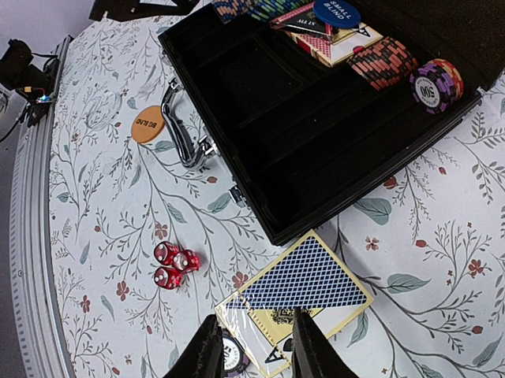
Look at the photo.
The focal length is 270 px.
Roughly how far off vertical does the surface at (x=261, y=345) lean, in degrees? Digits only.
89
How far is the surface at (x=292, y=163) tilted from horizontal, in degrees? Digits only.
58
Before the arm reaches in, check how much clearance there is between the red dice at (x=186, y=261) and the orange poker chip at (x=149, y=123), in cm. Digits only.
13.3
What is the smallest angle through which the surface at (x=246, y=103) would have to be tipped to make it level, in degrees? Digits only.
2
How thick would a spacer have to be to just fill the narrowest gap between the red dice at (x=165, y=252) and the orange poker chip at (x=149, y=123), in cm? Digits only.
11.8
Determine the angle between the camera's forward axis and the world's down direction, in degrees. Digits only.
26
